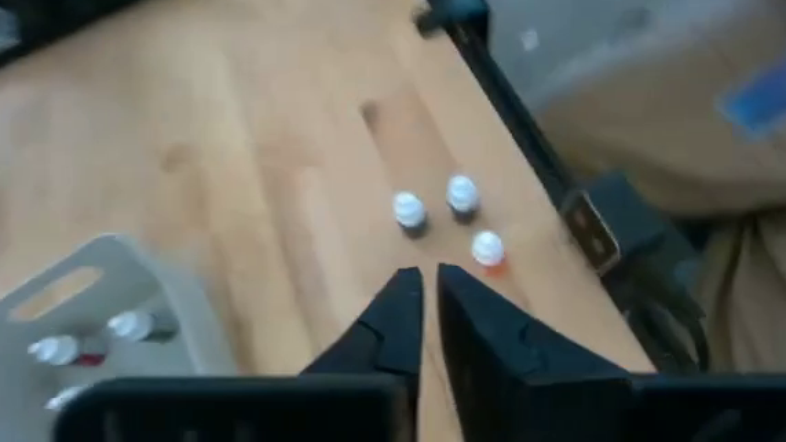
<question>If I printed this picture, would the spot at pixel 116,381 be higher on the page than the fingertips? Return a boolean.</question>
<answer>false</answer>
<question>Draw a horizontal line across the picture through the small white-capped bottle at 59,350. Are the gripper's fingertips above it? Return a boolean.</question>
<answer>true</answer>
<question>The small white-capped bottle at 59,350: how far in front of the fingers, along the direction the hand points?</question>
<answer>around 13.4 centimetres</answer>
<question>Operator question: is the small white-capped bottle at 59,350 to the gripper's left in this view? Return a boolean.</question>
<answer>true</answer>
